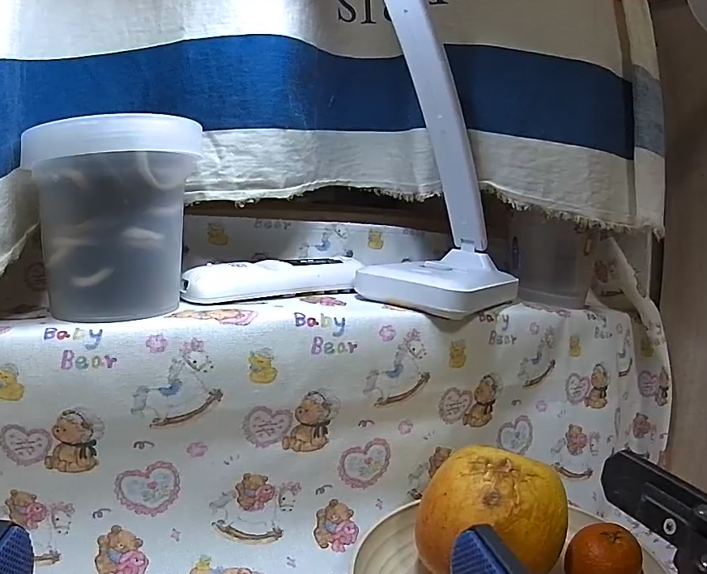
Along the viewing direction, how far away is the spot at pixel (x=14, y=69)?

Approximately 8.1 inches.

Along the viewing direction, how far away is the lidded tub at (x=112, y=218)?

Approximately 9.0 inches.

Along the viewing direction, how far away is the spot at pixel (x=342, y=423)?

Approximately 11.3 inches.

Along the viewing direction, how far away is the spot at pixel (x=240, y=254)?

Approximately 14.5 inches.

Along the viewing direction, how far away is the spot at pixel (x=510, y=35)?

Approximately 12.3 inches.

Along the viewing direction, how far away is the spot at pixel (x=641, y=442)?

Approximately 16.7 inches.

